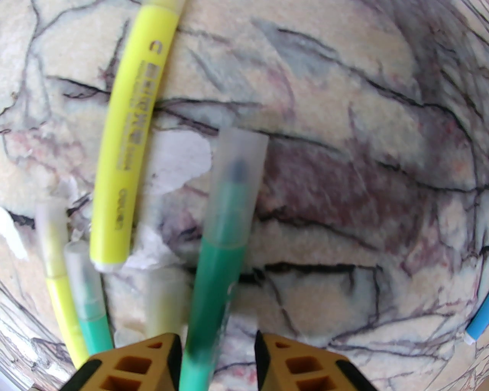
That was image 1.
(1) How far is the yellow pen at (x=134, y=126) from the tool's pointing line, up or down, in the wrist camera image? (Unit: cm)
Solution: Up: 7.0 cm
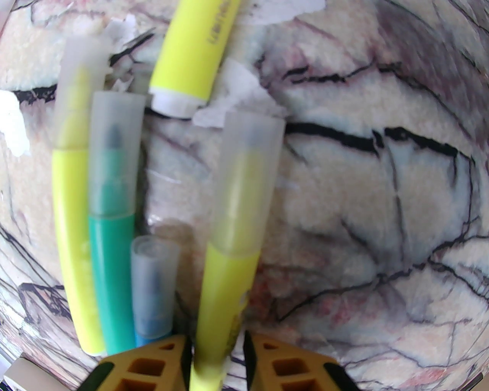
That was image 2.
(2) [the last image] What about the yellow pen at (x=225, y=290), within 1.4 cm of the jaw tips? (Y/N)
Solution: N
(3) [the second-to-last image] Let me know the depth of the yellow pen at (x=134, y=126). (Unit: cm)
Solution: About 7.6 cm
